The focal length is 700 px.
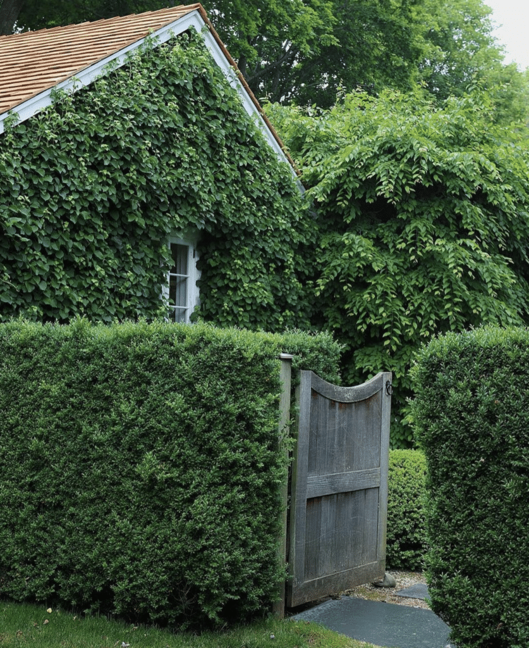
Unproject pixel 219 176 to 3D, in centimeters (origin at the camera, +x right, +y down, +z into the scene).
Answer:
(-60, -196, 938)

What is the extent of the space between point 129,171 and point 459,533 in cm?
559

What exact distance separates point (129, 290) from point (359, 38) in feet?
62.6

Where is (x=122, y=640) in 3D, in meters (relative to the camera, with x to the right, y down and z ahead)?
(-0.94, 2.09, 4.64)

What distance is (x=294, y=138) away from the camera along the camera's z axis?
39.8 ft

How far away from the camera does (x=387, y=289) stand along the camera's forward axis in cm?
1005

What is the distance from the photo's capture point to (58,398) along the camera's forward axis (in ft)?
17.7

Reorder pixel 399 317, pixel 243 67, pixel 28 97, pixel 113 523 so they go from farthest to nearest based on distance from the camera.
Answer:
pixel 243 67
pixel 399 317
pixel 28 97
pixel 113 523

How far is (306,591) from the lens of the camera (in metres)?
5.64

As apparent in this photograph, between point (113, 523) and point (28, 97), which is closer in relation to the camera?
point (113, 523)

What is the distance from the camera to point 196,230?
9.54 meters

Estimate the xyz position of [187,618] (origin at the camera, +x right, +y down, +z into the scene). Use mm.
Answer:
(-545, 2079, 4953)

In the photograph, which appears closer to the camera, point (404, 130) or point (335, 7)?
point (404, 130)

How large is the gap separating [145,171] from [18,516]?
14.3ft

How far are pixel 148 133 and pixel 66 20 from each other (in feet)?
49.4

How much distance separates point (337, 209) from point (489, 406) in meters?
6.84

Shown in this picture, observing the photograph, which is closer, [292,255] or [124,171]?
[124,171]

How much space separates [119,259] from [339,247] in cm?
386

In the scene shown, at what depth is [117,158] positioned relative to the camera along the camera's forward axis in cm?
800

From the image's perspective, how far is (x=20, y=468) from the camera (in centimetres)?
549

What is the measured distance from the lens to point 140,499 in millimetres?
4953

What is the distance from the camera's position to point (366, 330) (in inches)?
422

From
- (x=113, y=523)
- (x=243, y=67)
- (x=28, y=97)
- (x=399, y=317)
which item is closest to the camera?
(x=113, y=523)
